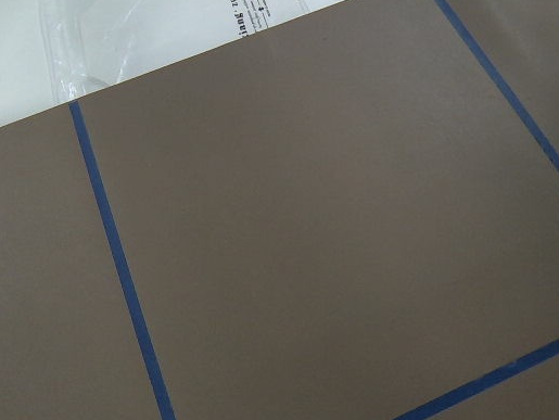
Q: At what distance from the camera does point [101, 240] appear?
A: 0.459 m
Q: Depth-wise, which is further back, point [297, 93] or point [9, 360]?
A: point [297, 93]
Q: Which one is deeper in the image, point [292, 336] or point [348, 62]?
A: point [348, 62]
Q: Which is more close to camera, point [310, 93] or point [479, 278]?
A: point [479, 278]
